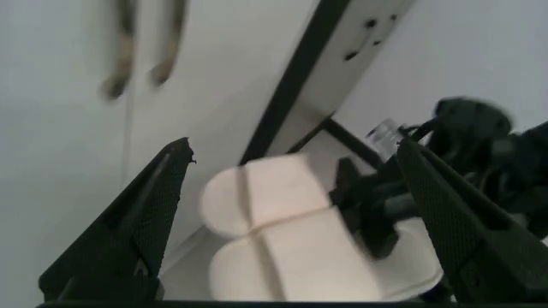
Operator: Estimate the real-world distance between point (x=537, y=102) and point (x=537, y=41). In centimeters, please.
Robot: 18.5
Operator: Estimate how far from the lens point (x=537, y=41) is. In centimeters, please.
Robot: 79.8
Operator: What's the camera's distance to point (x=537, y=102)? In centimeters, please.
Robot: 85.6
